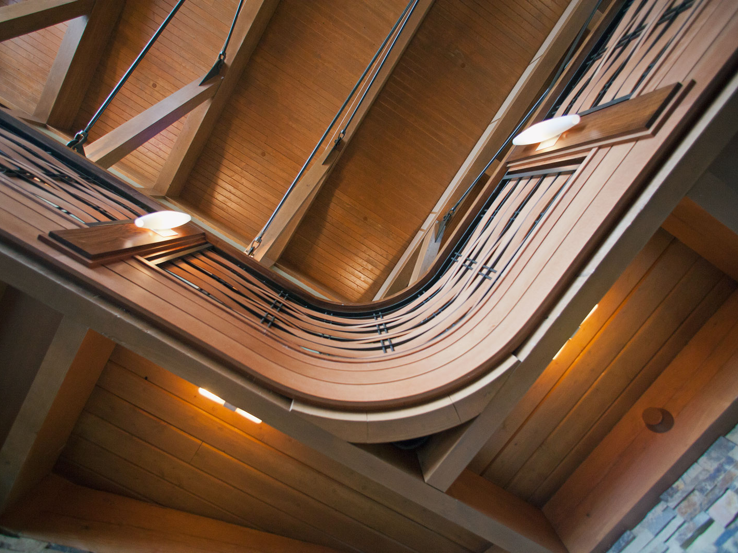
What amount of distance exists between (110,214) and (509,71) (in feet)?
15.8

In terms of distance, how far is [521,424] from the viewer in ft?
7.42

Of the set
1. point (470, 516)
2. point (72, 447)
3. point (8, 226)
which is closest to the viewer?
point (8, 226)

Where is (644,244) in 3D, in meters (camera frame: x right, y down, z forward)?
(1.14, -0.13, 1.72)

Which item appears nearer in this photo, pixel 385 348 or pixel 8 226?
pixel 8 226

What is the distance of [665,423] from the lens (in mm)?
2135

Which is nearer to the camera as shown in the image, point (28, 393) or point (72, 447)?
point (28, 393)

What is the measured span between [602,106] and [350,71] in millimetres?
3572

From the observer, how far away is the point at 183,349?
164 cm

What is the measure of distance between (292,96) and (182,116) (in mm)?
1371

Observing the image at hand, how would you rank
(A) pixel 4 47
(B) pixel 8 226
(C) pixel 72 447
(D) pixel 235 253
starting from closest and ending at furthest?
(B) pixel 8 226 → (C) pixel 72 447 → (D) pixel 235 253 → (A) pixel 4 47

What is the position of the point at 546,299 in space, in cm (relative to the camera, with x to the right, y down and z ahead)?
(75, 10, 174)

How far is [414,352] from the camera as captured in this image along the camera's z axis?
6.83 feet

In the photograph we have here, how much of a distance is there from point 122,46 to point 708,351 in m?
6.33

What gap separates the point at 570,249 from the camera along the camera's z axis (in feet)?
5.87

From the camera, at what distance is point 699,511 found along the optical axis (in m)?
1.84

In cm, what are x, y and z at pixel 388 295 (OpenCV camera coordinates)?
(25, 26, 545)

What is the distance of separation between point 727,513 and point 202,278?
9.04 ft

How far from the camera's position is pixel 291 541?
2.43m

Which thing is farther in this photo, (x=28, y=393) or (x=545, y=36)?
(x=545, y=36)

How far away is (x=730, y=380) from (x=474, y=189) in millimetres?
3435

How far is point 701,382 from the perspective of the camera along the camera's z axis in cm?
209

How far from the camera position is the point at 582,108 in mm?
2672
